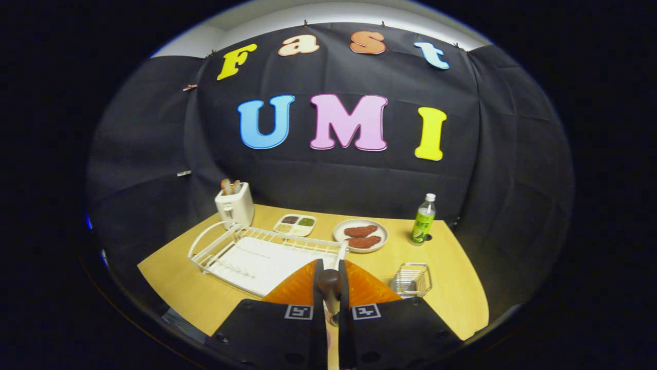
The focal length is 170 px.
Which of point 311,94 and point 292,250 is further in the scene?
point 311,94

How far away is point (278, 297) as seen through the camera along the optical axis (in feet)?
0.25

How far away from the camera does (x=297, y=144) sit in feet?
2.46

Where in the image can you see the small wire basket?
(411, 280)

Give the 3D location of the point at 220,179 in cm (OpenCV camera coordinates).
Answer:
(-64.4, -4.2, 85.8)

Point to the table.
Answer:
(452, 287)

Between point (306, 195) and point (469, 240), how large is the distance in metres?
1.00

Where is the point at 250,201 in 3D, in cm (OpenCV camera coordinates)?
(-35.6, 8.5, 70.5)

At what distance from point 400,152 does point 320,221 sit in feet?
1.67

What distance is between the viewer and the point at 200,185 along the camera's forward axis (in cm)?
82.7

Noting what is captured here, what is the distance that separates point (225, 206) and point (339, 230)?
439 millimetres

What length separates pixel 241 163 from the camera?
2.664 feet

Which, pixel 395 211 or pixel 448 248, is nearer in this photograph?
pixel 448 248

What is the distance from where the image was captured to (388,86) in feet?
2.02

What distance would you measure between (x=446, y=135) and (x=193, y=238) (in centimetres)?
127.1

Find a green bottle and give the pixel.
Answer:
(423, 219)

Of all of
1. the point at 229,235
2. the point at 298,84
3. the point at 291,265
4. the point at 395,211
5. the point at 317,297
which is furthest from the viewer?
the point at 395,211

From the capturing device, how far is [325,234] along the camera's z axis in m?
0.59

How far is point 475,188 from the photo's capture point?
0.69 metres

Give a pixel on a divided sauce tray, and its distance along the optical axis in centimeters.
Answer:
(295,225), 63.4 centimeters

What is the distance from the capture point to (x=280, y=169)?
0.80 meters

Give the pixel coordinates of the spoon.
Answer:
[329, 283]

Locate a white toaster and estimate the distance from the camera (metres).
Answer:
[234, 204], 0.542 metres
